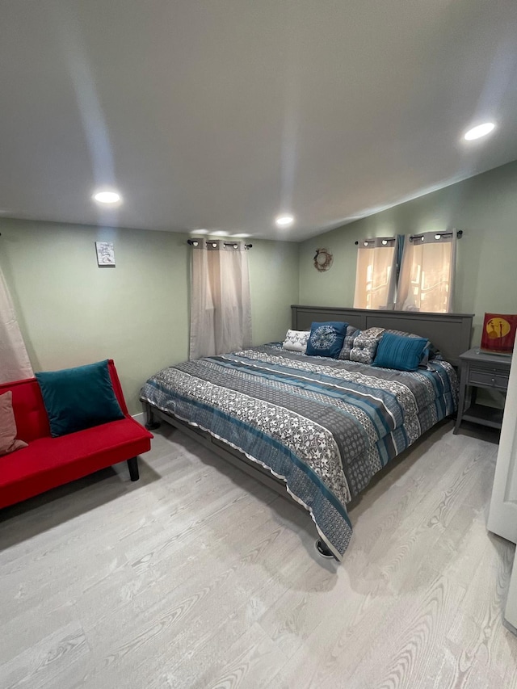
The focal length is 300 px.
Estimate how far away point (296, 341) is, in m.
3.760
